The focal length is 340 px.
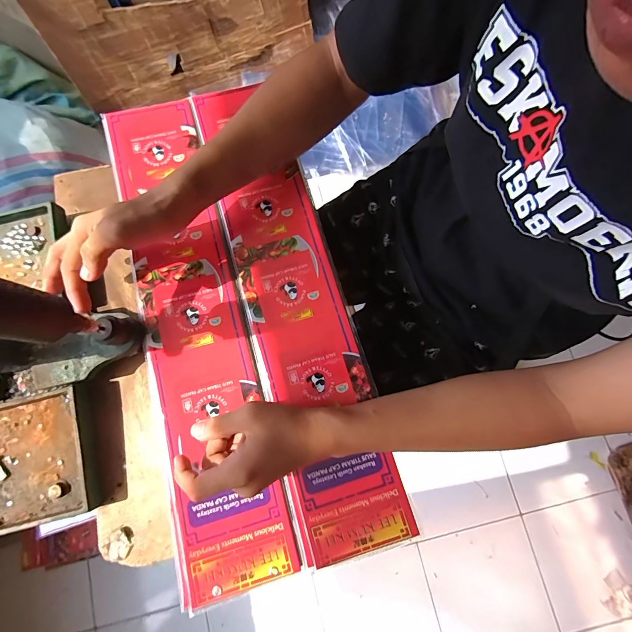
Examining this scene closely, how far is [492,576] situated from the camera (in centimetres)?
102.7

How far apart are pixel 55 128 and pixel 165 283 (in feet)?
3.318

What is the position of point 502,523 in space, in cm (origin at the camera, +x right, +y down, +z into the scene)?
(57.1, 63.7, 103.7)

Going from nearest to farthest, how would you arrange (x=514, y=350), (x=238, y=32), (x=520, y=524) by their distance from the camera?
(x=514, y=350) → (x=520, y=524) → (x=238, y=32)

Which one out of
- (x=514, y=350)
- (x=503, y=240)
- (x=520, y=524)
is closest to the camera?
(x=503, y=240)

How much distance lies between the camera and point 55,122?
1.037 metres

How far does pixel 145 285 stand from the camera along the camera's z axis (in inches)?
15.59

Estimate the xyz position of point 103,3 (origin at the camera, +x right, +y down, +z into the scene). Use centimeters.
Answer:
(-63.6, -93.2, 101.1)

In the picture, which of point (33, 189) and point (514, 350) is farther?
point (33, 189)

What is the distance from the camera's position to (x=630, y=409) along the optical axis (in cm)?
27.1

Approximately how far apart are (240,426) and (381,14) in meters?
0.386

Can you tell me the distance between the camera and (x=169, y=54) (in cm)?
114.8

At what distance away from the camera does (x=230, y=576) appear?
1.088 feet

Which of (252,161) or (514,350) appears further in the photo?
(514,350)

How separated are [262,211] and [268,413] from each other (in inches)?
9.64

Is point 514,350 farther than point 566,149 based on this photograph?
Yes

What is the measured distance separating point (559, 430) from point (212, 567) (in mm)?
355

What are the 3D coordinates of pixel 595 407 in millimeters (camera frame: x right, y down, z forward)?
(237, 77, 288)

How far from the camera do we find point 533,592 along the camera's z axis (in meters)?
1.045

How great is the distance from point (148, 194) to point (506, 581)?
138.5 cm

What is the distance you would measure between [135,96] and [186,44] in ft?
0.829

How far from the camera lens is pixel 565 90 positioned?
0.711 feet

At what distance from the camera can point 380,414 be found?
31.8 centimetres
